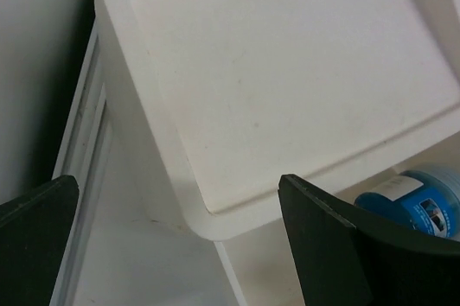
L/R of the blue jar seen at (423,200) w.r.t. gripper - Right
the blue jar seen at (423,200) forward offset from the fingertips along the approach axis - 5.0 cm
